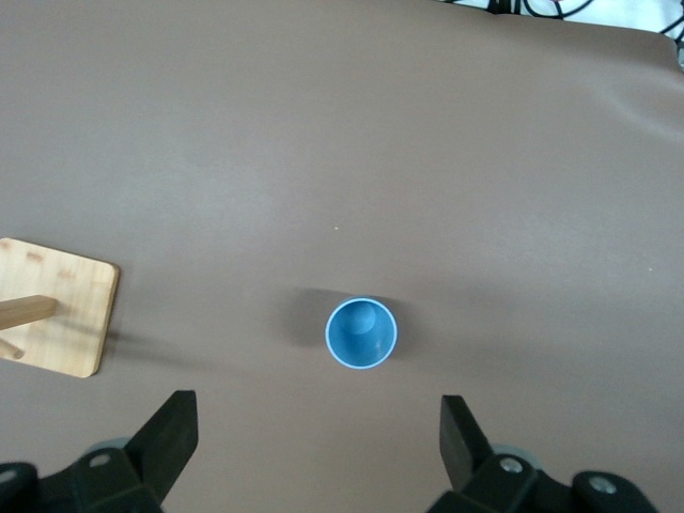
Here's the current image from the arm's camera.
Say the depth of the board at (59, 310).
A) 552 mm B) 368 mm
A)

What's the distance to point (408, 366) from the camera position?
A) 176 mm B) 567 mm C) 98 mm D) 316 mm
B)

What's the depth to point (78, 105)?
A) 548 mm B) 250 mm
A)

